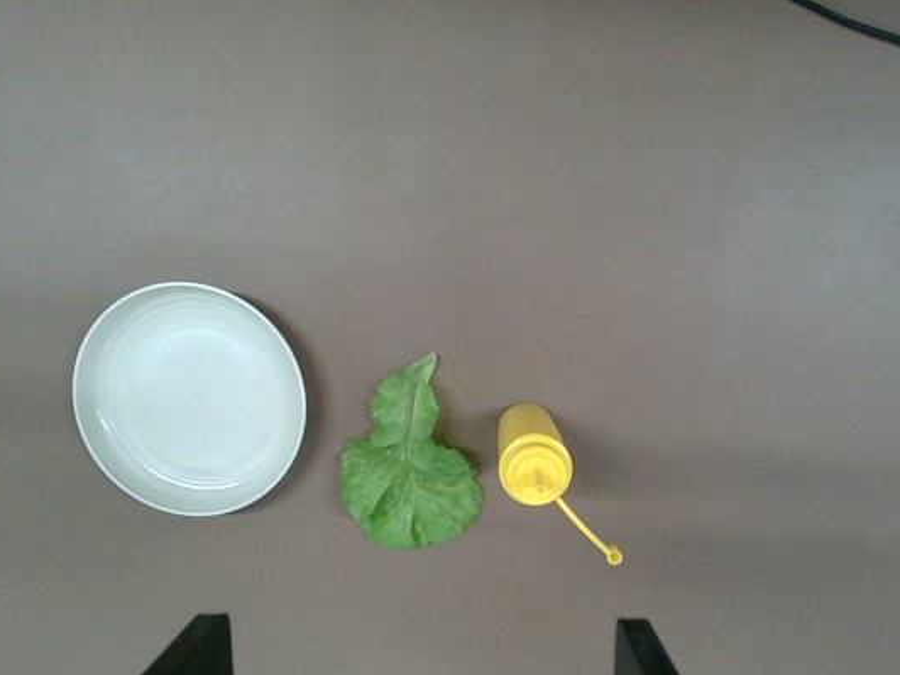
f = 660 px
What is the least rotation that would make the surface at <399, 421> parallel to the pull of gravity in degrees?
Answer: 76
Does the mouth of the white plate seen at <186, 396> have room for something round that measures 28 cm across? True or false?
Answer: false
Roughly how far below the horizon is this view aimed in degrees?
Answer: 84
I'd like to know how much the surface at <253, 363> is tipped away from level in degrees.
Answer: 6
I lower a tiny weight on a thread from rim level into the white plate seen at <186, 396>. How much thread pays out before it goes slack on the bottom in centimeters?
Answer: 2
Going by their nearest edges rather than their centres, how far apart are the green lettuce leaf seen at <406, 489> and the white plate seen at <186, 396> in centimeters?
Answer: 4
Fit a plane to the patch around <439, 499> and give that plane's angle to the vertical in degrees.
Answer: 81
